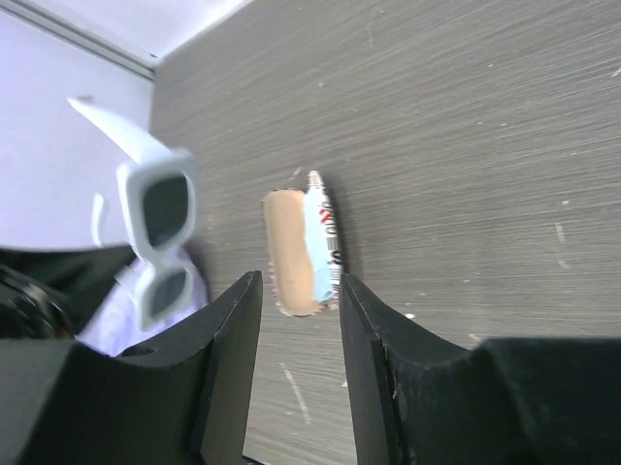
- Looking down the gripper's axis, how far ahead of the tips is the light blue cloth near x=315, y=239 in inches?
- About 8.1 inches
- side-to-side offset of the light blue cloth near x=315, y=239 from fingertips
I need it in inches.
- Right by 0.6 inches
